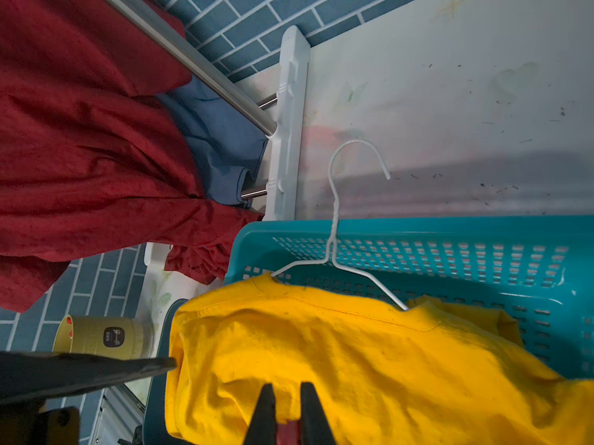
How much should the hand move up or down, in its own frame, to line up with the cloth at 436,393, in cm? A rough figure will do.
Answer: down 8
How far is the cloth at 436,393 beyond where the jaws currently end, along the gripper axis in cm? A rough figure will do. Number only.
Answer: 6
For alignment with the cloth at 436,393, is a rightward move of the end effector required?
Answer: Yes
